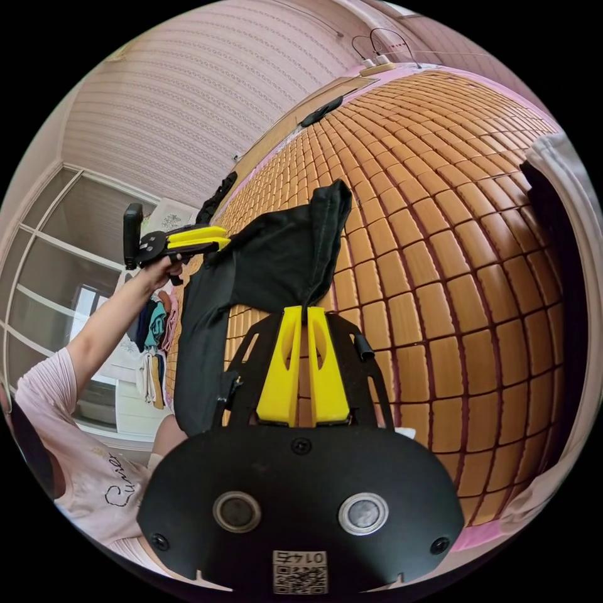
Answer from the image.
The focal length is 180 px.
Camera-to-pixel (431,274) range?
[A] 22.2 centimeters
[B] 10.7 centimeters
=> B
Can you tell how far pixel (144,316) is from the camera?
[A] 8.0 centimeters
[B] 16.4 centimeters
[C] 33.7 centimeters
[D] 69.3 centimeters
=> D
How long would a straight line from pixel (448,218) to pixel (237,225) be?
[A] 11.0 centimeters
[B] 49.6 centimeters
[C] 105.5 centimeters
[D] 23.3 centimeters
=> B
Pixel (367,455) is how far from pixel (144,316)?
[A] 57.3 centimeters
[B] 104.8 centimeters
=> B
How far back from the lens is pixel (388,168)?
[A] 15.5 centimeters
[B] 34.2 centimeters
=> A
Can you tell me which is farther away, pixel (237,225) or pixel (448,218)?
[A] pixel (448,218)
[B] pixel (237,225)
=> B
Depth estimate for pixel (405,250), please.
[A] 12.6 centimeters
[B] 54.6 centimeters
[C] 6.0 centimeters
[D] 26.2 centimeters
=> A
